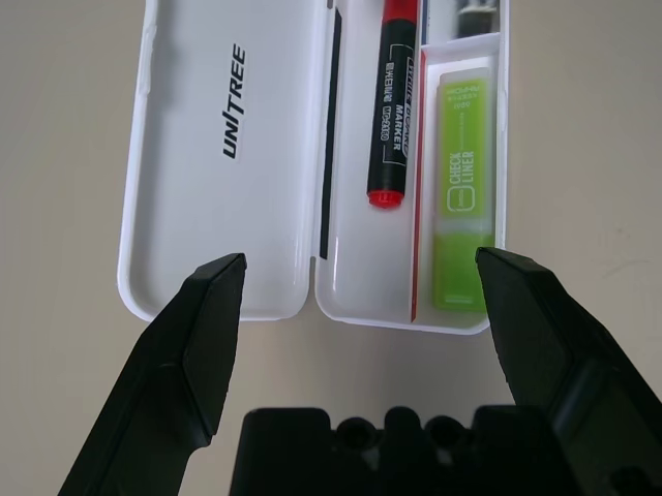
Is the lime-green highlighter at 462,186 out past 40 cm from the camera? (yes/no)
No.
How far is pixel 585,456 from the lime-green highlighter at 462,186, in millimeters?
129
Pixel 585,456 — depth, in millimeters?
73
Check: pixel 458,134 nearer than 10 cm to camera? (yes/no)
No.
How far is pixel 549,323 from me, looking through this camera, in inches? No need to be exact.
3
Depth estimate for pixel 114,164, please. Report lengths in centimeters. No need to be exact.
28
